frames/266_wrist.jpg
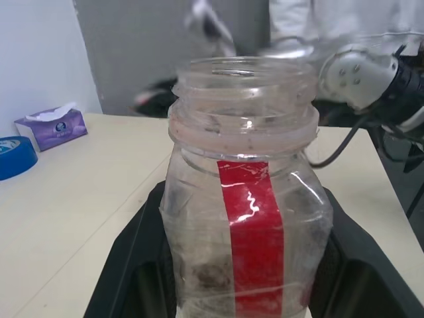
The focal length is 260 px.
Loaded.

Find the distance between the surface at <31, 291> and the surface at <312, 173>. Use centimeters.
32.3
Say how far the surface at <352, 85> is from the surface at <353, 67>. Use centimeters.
1.8
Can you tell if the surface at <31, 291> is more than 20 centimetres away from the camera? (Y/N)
Y.
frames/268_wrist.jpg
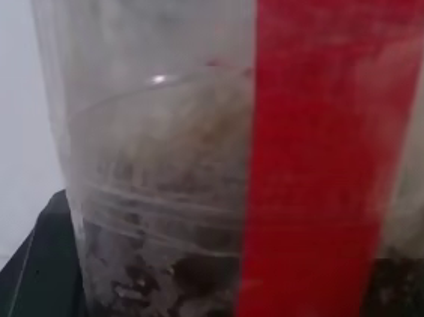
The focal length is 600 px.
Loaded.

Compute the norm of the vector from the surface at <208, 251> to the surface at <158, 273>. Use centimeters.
0.6
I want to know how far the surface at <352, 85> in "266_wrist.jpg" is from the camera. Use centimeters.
24.5
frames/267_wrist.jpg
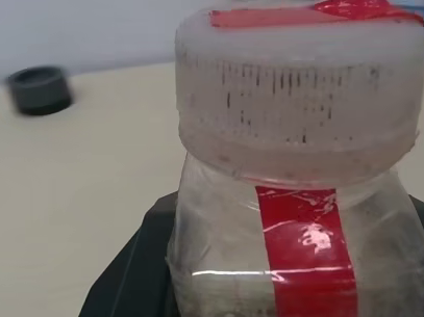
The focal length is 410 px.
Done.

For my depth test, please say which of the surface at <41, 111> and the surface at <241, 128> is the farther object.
surface at <41, 111>
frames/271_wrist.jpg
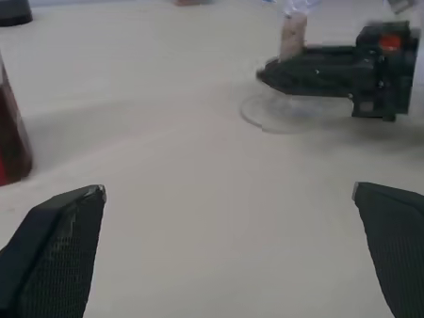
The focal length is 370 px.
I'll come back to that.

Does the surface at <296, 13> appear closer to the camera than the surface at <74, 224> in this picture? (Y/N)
N.
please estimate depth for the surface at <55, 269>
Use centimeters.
6.8
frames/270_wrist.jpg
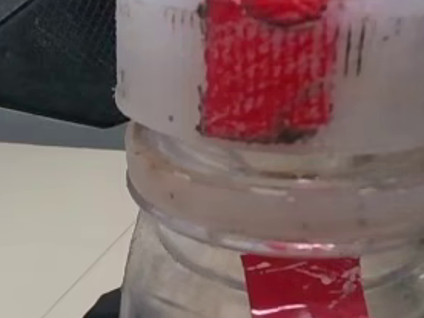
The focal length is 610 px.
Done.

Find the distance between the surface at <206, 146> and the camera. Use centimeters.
5.9
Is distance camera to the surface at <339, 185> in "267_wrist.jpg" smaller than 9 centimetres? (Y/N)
Y.
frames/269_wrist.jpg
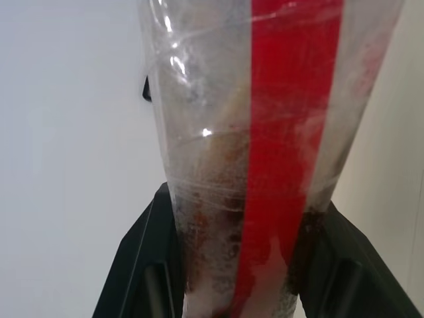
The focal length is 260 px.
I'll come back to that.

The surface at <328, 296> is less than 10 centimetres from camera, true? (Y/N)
Y.
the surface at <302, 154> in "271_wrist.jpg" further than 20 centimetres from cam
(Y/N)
Y.
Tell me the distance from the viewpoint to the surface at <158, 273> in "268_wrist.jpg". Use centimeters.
6.0
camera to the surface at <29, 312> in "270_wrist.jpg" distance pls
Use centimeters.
41.6
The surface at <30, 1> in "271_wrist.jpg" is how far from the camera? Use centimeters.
59.5
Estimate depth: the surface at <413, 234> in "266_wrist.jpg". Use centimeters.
29.5
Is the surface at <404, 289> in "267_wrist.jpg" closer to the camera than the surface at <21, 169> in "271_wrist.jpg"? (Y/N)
Y.
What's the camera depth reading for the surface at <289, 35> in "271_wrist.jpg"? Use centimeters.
26.3
